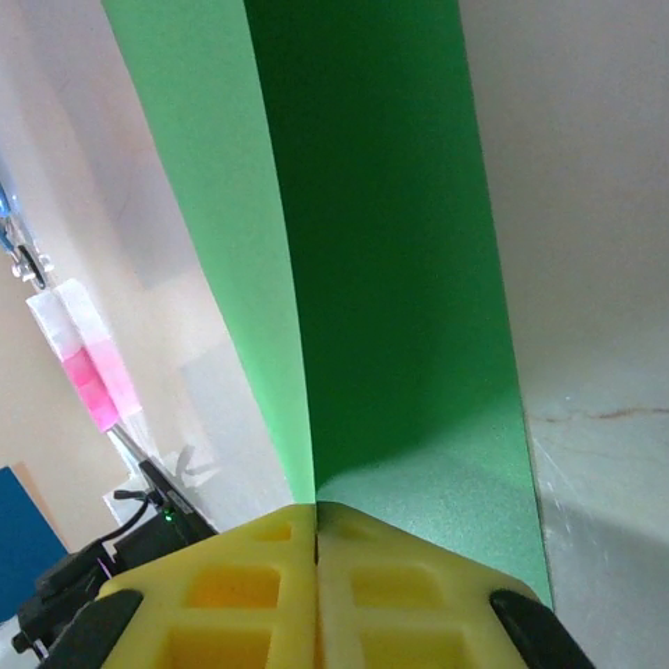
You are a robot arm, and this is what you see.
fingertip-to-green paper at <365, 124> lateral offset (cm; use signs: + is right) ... 0.7
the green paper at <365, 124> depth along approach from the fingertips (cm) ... 1.4
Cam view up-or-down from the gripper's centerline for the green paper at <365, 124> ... up
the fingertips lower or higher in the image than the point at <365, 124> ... lower
